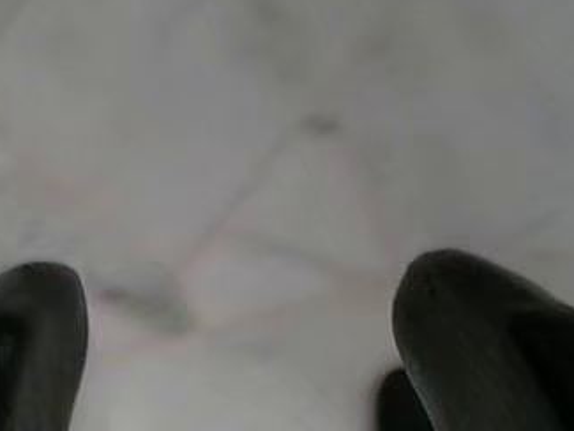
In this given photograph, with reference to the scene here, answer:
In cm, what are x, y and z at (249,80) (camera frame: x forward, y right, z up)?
(77.3, -4.1, 14.3)

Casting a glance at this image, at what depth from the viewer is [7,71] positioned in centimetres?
76.8

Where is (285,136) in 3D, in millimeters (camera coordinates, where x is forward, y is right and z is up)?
(759, -3, 81)

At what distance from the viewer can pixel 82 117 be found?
2.503 ft

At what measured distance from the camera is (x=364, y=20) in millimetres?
797

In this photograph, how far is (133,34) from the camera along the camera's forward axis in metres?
0.776

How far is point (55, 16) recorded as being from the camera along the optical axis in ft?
2.546

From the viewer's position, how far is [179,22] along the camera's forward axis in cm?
78.0

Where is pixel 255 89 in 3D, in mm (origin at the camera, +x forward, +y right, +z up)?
(772, -35, 133)

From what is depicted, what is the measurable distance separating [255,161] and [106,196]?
0.526 feet

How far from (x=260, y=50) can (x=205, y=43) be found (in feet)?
0.195

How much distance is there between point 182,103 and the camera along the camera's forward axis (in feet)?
2.515

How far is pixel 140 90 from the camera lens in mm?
768

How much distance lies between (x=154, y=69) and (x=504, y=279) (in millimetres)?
720

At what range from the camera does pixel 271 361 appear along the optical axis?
2.237 feet
